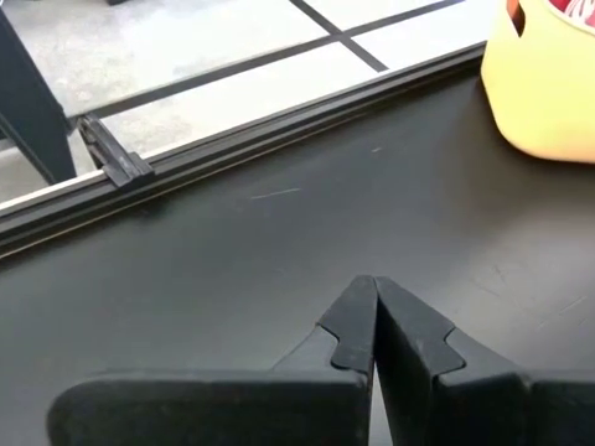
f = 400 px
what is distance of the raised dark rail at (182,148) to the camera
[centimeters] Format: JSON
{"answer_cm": 31.5}
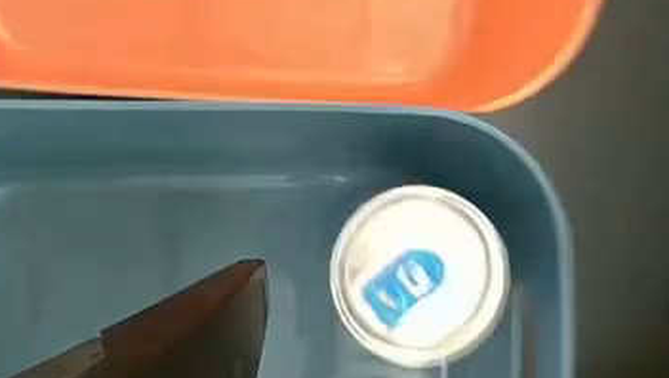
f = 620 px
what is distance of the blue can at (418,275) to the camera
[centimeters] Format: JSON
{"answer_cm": 18.6}
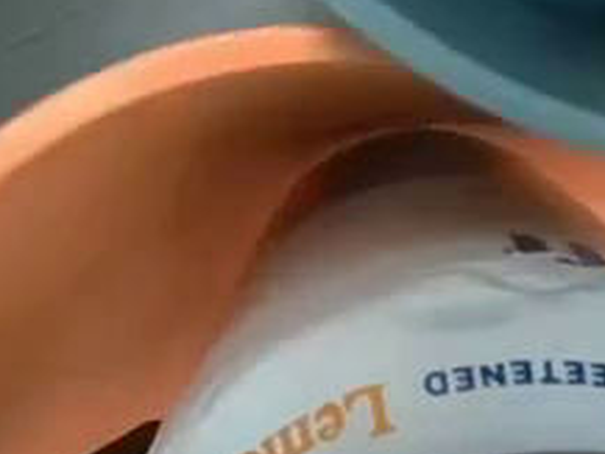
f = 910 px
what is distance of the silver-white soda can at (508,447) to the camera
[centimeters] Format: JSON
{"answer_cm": 5.7}
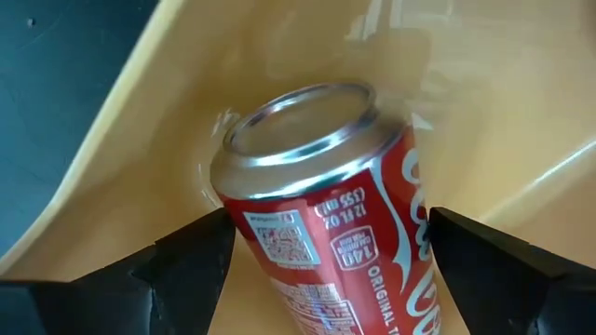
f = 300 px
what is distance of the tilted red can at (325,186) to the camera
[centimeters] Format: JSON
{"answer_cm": 7.6}
